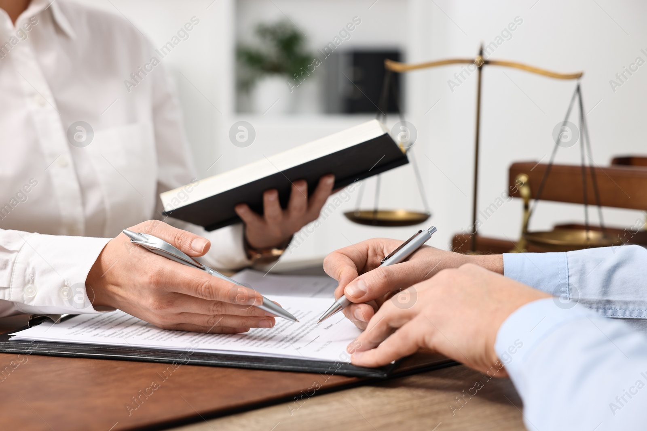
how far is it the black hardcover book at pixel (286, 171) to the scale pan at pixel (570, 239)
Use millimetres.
Around 343 mm
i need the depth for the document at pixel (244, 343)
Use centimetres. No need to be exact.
Around 58 cm
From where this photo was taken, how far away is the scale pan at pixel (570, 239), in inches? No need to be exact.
Around 34 in
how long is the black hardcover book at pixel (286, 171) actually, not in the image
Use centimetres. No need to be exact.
Around 21 cm
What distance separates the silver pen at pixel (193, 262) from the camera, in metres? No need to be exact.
Around 0.60 m
